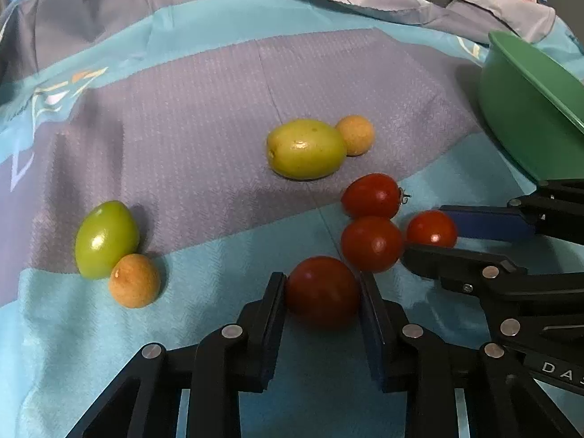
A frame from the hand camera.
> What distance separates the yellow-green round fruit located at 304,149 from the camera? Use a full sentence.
Relative to the camera, the yellow-green round fruit located at 304,149 sits at a depth of 0.143 m.
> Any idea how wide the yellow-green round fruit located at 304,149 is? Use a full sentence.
The physical width of the yellow-green round fruit located at 304,149 comes out to 0.045 m.
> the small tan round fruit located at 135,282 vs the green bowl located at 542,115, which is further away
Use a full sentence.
Depth comparison of the small tan round fruit located at 135,282 and the green bowl located at 542,115: the farther is the green bowl.
